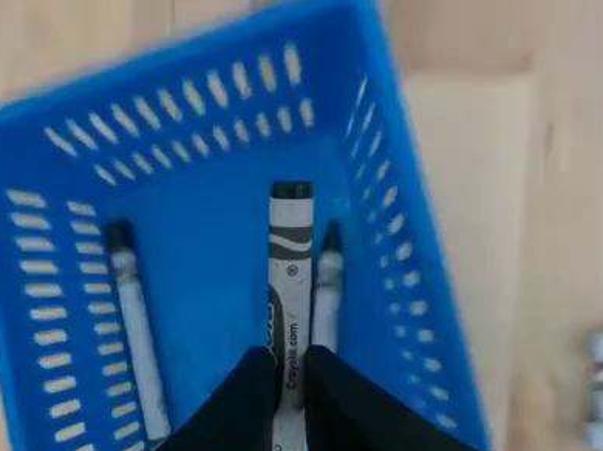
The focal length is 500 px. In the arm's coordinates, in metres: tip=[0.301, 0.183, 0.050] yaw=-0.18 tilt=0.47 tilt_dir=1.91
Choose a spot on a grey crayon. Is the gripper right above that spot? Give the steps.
Grey crayon: pixel (288, 292)
Spot straight below the gripper: (323, 343)
Gap right in the image: about 0.000 m
Gap up in the image: about 0.015 m
Image right, in the arm's axes = (cos(yaw), sin(yaw)) = (cos(-0.18), sin(-0.18)) = (0.984, -0.179)
Image up, in the arm's axes = (-sin(yaw), cos(yaw)) = (0.179, 0.984)
Move = gap right * image right + gap up * image up = 0.000 * (0.984, -0.179) + 0.015 * (0.179, 0.984) = (0.003, 0.015) m
Target = tip + move = (0.301, 0.183) + (0.003, 0.015) = (0.304, 0.198) m
Distance to move = sqrt(0.003^2 + 0.015^2) = 0.015 m
Lined up (within 0.02 m)? 0.015 < 0.02, so yes
